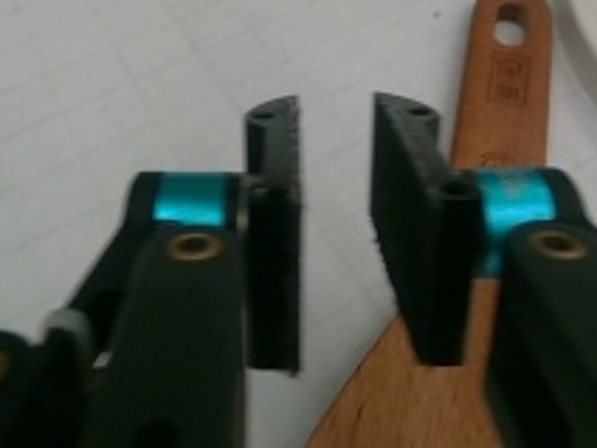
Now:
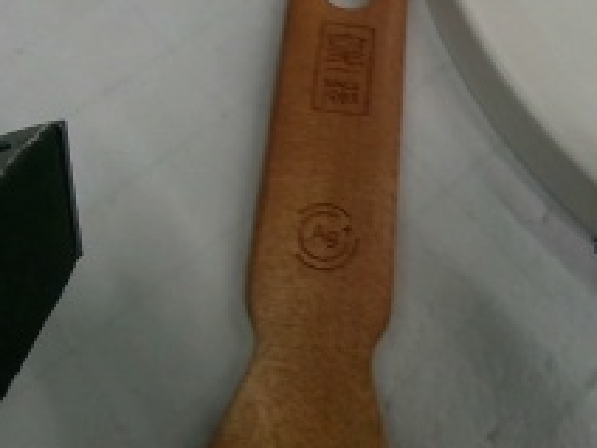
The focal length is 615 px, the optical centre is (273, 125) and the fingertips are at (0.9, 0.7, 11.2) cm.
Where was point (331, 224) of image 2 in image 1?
[502, 164]
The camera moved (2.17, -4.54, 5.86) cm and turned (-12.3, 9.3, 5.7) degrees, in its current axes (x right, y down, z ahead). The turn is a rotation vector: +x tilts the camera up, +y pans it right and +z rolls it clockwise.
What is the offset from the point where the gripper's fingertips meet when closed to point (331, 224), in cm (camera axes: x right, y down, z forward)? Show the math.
Match in image 1: (502, 164)
Lens distortion: small
With the camera's turn undone = (502, 164) rotated by (12.3, -9.3, -5.7) degrees = (392, 15)
Shift in y = 15 − 224 = -209 px
Pixels from centre = 15 − 125 = -110 px
Depth = (focal length × move down − pixels from centre × move ahead) / shift = (615 × (-4.54) − (-110) × 5.86) / (-209) = (-2792.1 − (-644.6)) / (-209) = -2147.5 / (-209) = 10.3 cm
Right of the camera = (x − centre x) × depth / focal length = (331 − 273) × 10.3 / 615 = 1.0 cm
Down from the camera = (y − centre y) × depth / focal length = (224 − 125) × 10.3 / 615 = 1.7 cm
From the fingertips = (right, down, depth) − fingertips = (1.0, 1.7, 10.3) − (0.9, 0.7, 11.2) = (0.1, 1.0, -0.9) cm
If I closed now, would that point be between the fingertips? yes
